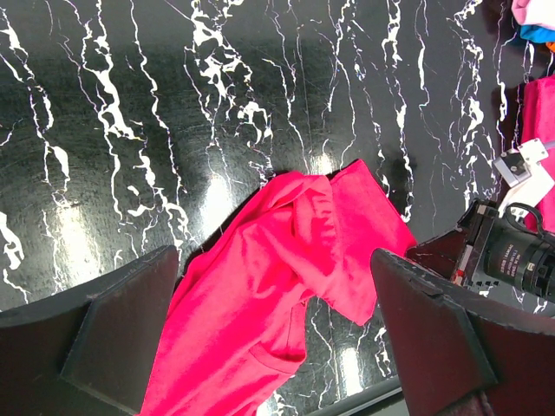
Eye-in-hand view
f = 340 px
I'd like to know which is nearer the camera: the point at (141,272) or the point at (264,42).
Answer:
the point at (141,272)
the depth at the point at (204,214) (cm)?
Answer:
34.9 cm
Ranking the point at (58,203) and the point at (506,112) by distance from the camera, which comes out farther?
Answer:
the point at (506,112)
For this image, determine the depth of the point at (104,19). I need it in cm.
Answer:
29.3 cm
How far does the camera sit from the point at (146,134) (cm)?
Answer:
31.9 cm
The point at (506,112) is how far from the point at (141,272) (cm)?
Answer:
54.5 cm
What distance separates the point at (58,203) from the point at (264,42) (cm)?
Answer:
25.2 cm
